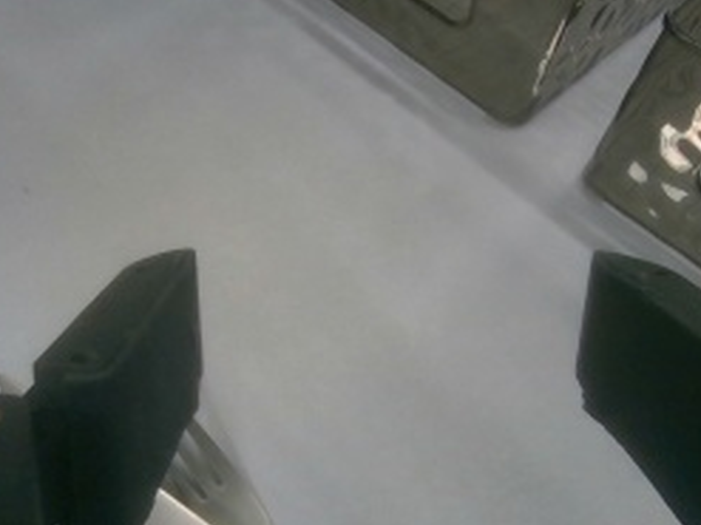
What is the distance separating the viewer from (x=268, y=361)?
0.676 feet

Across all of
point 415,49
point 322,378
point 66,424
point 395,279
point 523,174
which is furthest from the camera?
point 415,49

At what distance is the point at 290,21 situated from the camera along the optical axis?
0.29 metres

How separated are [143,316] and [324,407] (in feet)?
0.43

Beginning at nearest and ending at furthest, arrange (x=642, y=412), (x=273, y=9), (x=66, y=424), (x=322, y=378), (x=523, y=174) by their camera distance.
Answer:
(x=66, y=424) → (x=642, y=412) → (x=322, y=378) → (x=523, y=174) → (x=273, y=9)

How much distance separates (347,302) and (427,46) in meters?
0.12

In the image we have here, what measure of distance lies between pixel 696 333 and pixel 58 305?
0.20 m

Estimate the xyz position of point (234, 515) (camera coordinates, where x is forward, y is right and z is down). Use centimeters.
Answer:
(18.0, -3.4, 7.4)

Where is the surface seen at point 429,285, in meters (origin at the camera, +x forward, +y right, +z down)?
(0.224, 0.028, 0.008)

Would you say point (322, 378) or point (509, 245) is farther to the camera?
point (509, 245)

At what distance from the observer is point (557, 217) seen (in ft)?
0.79

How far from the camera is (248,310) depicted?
215mm

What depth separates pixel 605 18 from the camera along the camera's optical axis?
24.5 cm

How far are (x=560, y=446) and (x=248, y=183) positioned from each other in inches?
5.76

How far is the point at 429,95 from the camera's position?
0.887 feet

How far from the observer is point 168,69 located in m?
0.27

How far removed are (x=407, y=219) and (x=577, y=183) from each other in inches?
2.87

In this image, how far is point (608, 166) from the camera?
23.3 centimetres

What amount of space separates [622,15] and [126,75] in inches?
8.46

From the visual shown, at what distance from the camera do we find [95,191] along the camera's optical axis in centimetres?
23.5

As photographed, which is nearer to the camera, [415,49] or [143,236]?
[143,236]

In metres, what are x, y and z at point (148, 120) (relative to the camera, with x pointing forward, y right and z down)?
(0.255, -0.085, -0.060)
